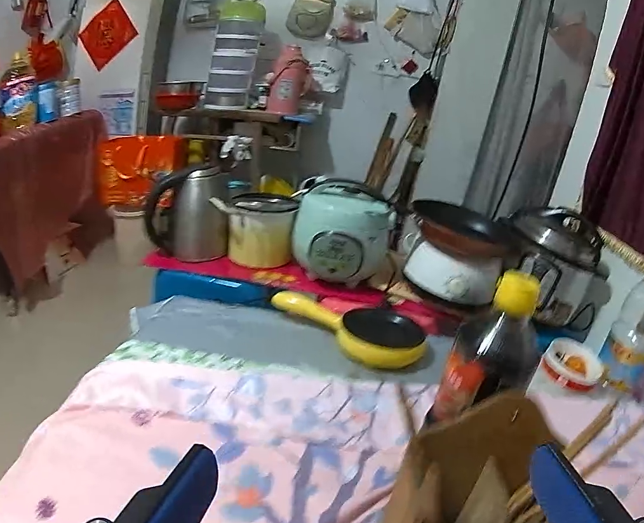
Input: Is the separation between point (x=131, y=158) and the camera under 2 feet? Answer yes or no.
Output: no
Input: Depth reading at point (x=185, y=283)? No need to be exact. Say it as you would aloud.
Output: three feet
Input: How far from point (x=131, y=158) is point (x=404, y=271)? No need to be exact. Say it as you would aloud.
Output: five feet
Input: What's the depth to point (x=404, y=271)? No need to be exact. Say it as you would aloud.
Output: three feet
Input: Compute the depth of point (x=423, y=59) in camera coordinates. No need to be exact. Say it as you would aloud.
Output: seven feet
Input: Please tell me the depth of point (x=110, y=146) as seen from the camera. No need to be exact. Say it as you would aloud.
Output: five feet
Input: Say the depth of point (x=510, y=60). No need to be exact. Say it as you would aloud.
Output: six feet
